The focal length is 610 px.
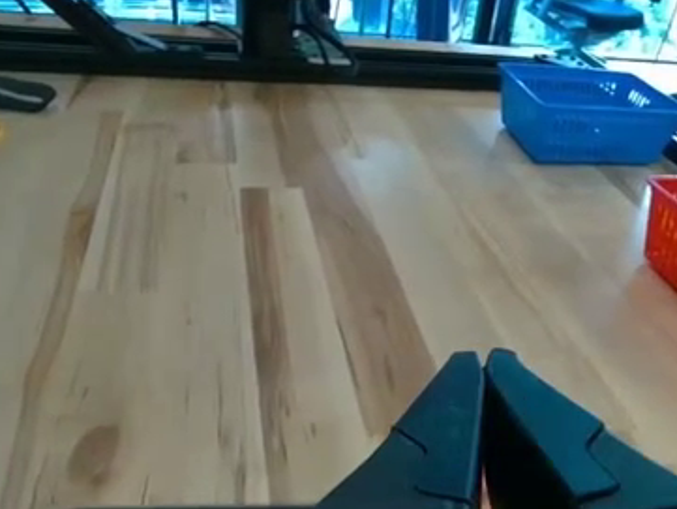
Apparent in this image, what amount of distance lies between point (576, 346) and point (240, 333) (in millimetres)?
182

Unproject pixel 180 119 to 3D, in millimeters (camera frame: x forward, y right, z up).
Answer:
(543, -130, 114)

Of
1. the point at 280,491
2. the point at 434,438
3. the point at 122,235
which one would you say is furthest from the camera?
the point at 122,235

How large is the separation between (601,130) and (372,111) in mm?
215

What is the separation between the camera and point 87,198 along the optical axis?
423 millimetres

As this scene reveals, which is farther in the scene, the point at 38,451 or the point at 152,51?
the point at 152,51

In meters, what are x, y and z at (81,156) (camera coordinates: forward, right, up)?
(0.469, -0.181, 0.069)

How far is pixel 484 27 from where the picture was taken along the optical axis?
9.838 feet

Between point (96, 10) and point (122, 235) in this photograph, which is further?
point (96, 10)

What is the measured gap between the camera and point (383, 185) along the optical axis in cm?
47.0

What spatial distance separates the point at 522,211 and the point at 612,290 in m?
0.103

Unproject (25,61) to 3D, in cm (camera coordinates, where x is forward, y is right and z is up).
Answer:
(59.8, -27.7, 17.3)

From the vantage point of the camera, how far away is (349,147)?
1.708 feet

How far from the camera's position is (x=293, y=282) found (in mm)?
360

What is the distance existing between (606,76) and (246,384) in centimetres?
49.4

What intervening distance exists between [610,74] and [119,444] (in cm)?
55.4

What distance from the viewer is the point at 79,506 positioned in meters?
0.238

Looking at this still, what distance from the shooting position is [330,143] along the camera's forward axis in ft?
1.721

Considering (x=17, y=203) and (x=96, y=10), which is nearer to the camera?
(x=17, y=203)

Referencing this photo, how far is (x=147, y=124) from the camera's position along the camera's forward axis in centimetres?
52.6

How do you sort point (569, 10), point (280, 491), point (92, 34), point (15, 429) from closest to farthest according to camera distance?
point (280, 491)
point (15, 429)
point (92, 34)
point (569, 10)

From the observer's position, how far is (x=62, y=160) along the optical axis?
0.464 meters

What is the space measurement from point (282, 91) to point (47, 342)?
0.378 meters
